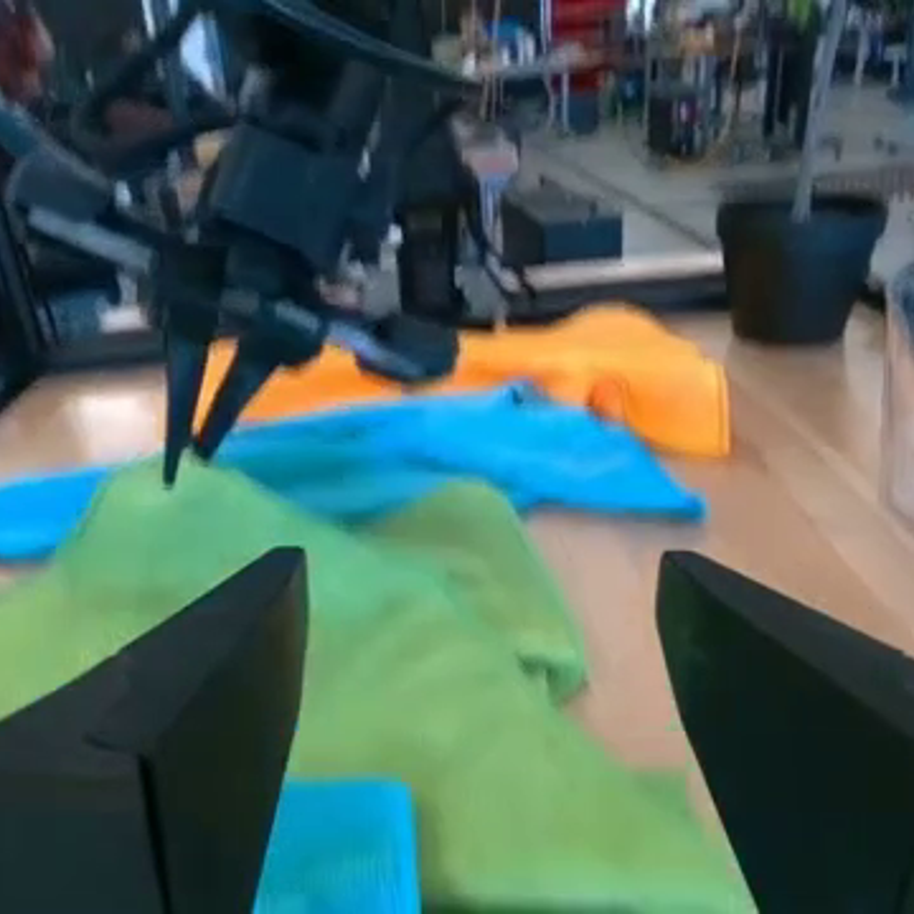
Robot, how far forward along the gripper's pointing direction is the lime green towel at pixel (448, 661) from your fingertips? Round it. 7in.
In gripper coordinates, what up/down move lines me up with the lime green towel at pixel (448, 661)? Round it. Down 5in.
